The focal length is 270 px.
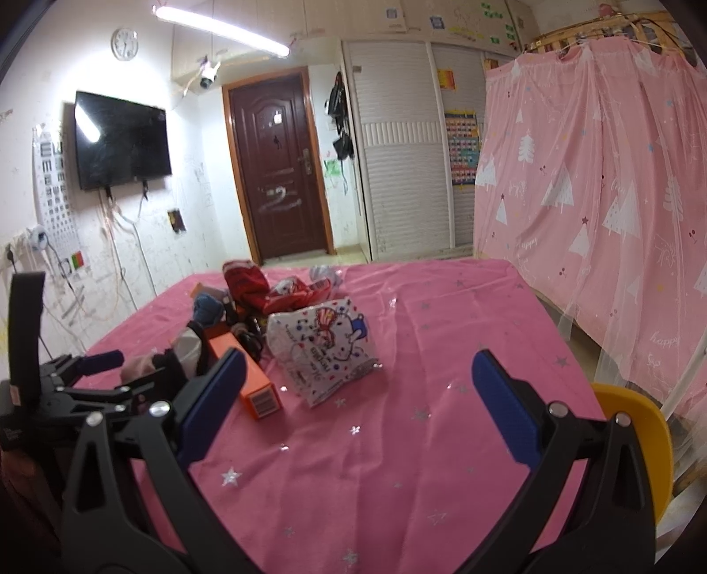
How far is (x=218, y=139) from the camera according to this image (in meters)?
2.241

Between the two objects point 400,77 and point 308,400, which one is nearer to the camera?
point 308,400

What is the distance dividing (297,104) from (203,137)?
3.394 ft

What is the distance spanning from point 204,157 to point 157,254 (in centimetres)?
135.3

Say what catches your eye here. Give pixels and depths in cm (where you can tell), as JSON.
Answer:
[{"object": "pink curtain", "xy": [596, 176]}, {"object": "orange box", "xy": [251, 380]}, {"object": "white cartoon-print wrapper", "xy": [324, 348], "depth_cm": 18.1}, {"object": "yellow chair", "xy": [640, 433]}]

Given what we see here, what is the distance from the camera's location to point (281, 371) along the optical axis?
0.206 m

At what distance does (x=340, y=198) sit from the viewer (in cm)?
266.3

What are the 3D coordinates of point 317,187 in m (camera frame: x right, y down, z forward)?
(-0.425, -0.931, 2.645)

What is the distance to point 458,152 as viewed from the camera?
2.064 m

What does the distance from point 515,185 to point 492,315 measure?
1382 mm

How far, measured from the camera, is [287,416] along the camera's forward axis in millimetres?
163

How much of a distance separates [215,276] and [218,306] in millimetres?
247

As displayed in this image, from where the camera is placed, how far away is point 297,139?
2432mm

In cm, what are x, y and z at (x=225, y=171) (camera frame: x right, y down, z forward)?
(-136.4, -110.4, 239.4)

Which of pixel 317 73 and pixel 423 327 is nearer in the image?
pixel 423 327

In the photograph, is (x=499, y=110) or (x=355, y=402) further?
(x=499, y=110)

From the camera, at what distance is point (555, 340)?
0.613ft

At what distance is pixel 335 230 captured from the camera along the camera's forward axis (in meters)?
2.798
